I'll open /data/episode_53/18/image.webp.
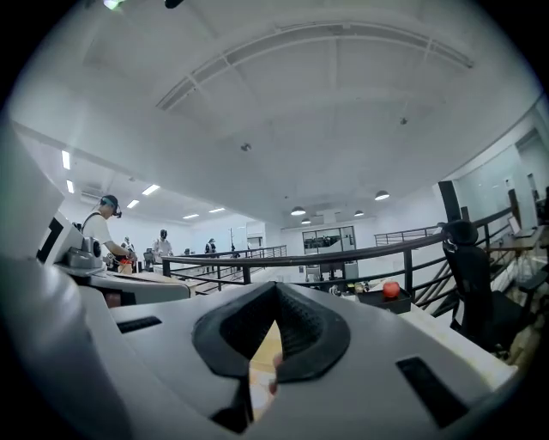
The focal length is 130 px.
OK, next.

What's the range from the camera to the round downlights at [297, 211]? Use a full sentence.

From the viewpoint of this photo, the round downlights at [297, 211] are 459 centimetres away.

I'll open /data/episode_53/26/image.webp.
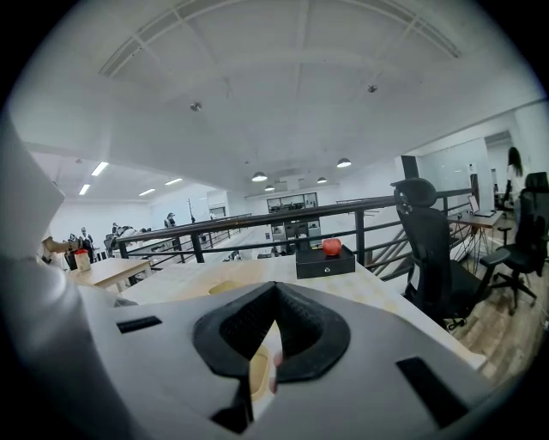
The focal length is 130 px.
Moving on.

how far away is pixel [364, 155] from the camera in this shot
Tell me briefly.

In camera coordinates, pixel [364, 155] has a depth of 421 centimetres.

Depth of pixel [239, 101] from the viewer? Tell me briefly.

Pixel [239, 101] has a depth from the camera of 226 centimetres.

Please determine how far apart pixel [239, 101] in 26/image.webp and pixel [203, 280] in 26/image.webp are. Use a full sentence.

The actual distance between pixel [239, 101] in 26/image.webp and pixel [203, 280] in 26/image.webp is close to 341 centimetres.

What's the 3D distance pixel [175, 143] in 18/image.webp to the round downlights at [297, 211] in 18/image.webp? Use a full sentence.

The straight-line distance between pixel [175, 143] in 18/image.webp and the round downlights at [297, 211] in 18/image.webp is 399 centimetres.

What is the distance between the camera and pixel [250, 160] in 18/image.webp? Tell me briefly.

Pixel [250, 160] in 18/image.webp lies at roughly 343 centimetres from the camera.

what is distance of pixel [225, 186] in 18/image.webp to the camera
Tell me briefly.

Pixel [225, 186] in 18/image.webp appears at a camera distance of 335 centimetres.

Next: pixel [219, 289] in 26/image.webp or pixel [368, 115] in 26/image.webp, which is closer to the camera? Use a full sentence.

Between pixel [219, 289] in 26/image.webp and pixel [368, 115] in 26/image.webp, the one more in the foreground is pixel [219, 289] in 26/image.webp.

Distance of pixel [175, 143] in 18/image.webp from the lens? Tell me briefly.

Pixel [175, 143] in 18/image.webp lies at roughly 197 centimetres from the camera.

